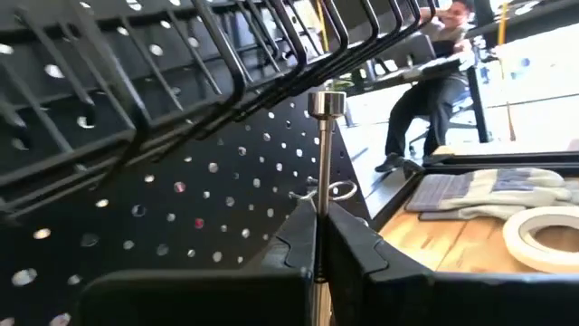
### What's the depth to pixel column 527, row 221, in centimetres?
43 centimetres.

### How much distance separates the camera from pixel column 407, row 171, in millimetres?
778 millimetres.

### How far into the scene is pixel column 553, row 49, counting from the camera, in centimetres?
265 centimetres.

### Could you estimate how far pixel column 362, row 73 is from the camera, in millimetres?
2348 millimetres.

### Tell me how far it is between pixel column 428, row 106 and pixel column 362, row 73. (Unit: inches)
24 inches.

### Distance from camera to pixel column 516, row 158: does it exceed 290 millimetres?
Yes.

